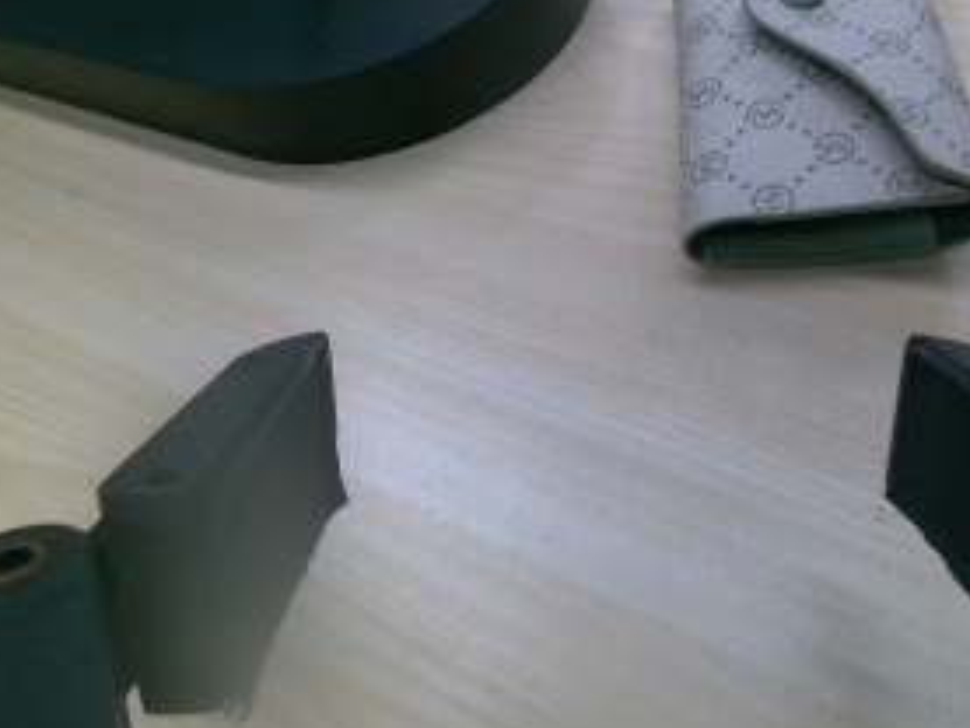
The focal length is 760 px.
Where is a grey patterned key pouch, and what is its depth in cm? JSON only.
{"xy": [838, 173], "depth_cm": 16.2}
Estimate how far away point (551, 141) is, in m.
0.214
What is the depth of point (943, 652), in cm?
12.8
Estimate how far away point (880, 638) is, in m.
0.131
